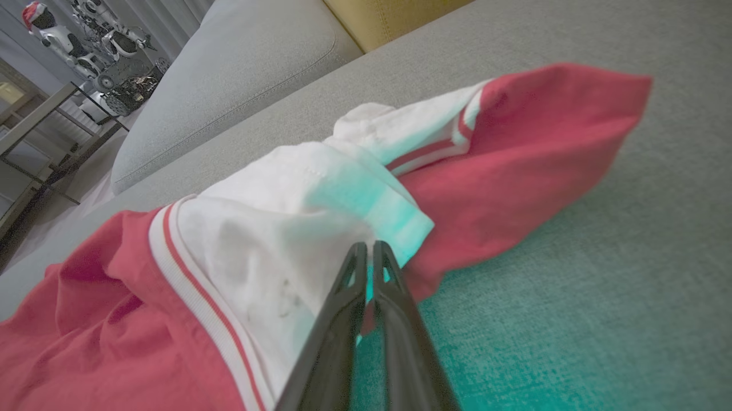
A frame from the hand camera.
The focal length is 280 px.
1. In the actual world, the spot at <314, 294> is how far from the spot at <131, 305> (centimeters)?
The distance is about 14.7 centimeters.
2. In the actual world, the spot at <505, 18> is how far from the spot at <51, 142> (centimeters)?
The distance is about 376.8 centimeters.
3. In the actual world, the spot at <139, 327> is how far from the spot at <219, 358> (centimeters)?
The distance is about 7.5 centimeters.
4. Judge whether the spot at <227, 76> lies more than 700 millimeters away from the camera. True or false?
false
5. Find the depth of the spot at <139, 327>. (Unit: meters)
About 0.150 meters.
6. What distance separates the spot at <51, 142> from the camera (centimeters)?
The depth is 242.6 centimeters.
